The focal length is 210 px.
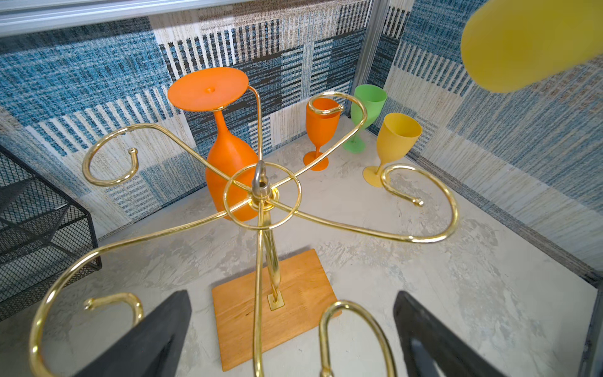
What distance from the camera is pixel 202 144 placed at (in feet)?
1.680

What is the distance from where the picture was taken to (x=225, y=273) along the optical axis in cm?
43.3

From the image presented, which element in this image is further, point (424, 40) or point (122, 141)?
point (424, 40)

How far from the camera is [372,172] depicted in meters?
0.607

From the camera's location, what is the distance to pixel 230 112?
50.9cm

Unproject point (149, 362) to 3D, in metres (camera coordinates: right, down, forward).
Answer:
(-0.044, 0.053, 0.066)

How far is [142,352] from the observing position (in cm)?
6.3

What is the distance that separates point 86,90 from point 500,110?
81.0 centimetres

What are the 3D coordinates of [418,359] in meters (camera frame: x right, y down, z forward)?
(0.051, 0.065, 0.082)

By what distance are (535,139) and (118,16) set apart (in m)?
0.775

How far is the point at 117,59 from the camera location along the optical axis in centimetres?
32.8

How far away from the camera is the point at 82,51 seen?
0.300m

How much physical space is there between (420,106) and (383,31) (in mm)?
228

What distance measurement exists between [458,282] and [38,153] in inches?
31.12

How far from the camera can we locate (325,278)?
1.354 feet

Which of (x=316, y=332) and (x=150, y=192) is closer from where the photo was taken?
(x=316, y=332)

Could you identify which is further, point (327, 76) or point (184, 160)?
point (327, 76)
